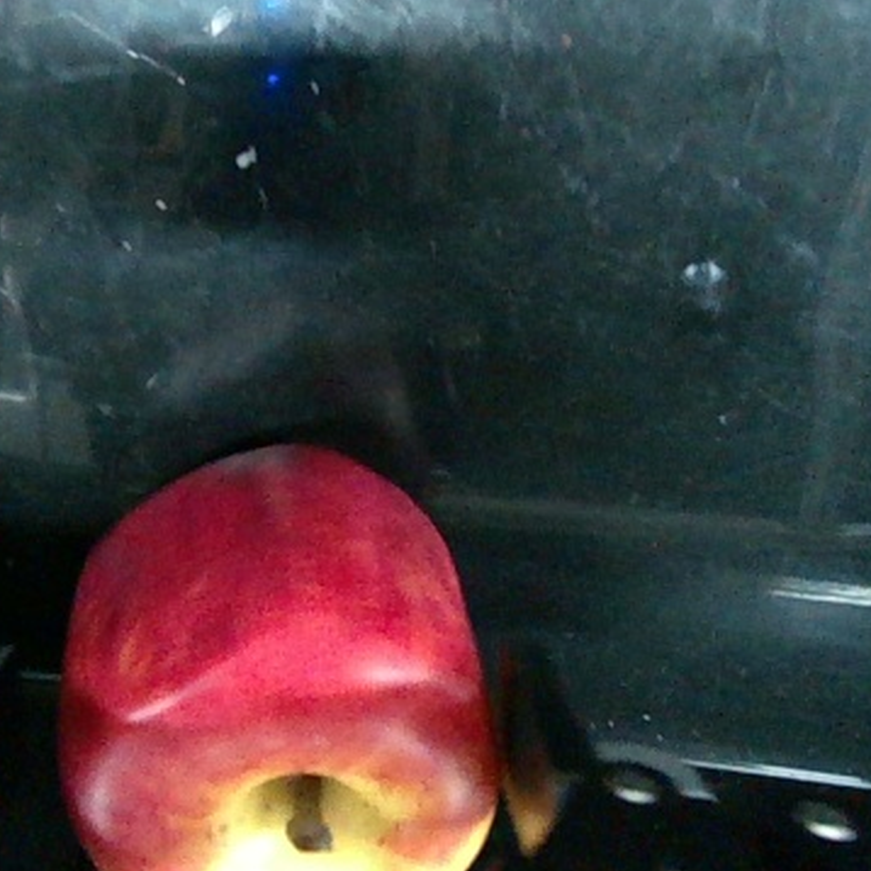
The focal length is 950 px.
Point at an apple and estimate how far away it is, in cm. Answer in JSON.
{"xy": [276, 675], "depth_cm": 12.4}
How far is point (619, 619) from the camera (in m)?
0.202
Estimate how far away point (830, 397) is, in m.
0.184
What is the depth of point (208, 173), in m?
0.167
